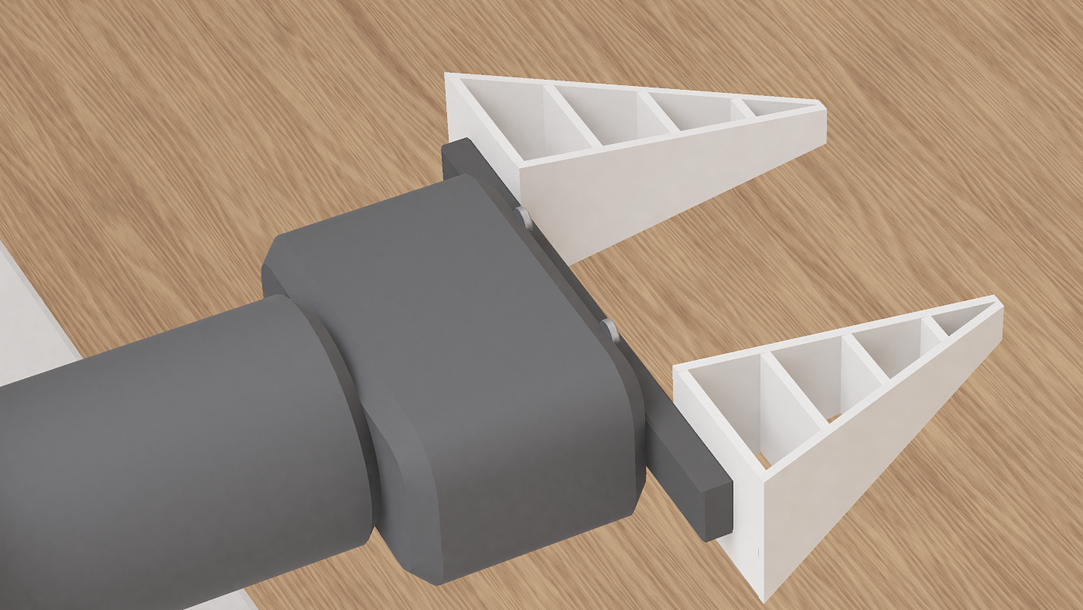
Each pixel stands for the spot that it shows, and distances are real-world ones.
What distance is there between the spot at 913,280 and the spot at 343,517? 1.48 m
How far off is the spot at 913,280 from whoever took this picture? 2.08 m
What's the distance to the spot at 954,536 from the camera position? 1.96 m
